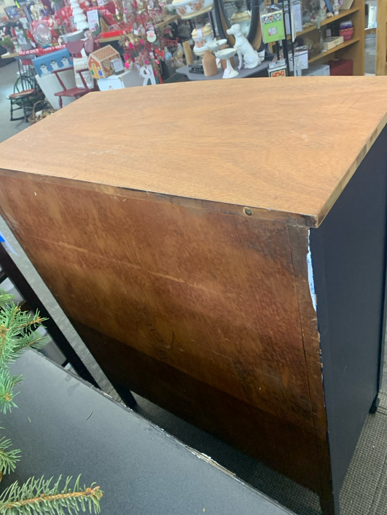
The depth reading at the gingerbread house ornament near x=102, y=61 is 14.0 feet.
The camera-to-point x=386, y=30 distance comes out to 11.0 feet.
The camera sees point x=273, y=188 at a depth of 5.2 feet.
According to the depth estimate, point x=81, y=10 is 15.0 feet from the camera.
